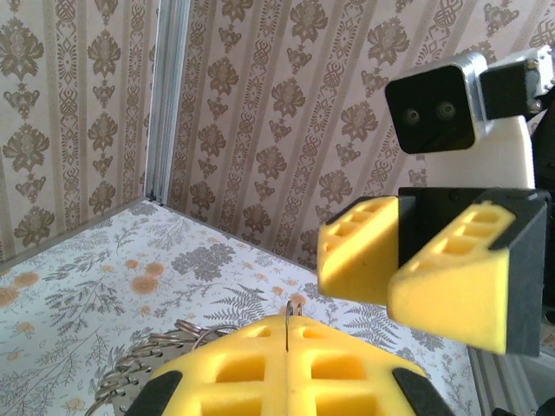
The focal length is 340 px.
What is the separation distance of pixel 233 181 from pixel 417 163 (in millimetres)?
378

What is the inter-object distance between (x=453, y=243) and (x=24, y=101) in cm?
56.1

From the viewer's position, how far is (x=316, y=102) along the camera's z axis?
24.61 inches

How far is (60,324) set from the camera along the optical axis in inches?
17.10

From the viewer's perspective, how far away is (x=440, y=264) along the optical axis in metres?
0.110

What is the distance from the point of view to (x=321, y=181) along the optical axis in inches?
26.70

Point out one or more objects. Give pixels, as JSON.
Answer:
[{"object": "keyring", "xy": [143, 364]}]

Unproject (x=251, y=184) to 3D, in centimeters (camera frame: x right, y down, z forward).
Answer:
(-6.4, -5.3, 73.3)

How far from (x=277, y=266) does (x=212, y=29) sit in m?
0.471

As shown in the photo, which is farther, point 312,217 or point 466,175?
point 312,217

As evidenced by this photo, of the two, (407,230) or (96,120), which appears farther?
(96,120)

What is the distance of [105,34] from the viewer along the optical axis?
0.539m

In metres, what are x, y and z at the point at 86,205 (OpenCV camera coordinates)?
(-0.371, -0.005, 0.641)

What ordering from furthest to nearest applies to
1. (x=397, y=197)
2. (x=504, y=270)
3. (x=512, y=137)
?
(x=397, y=197)
(x=512, y=137)
(x=504, y=270)

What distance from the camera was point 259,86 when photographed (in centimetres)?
64.9

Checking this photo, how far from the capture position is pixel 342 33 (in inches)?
22.42

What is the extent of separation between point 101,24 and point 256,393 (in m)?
0.631

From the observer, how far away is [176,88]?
2.298 feet
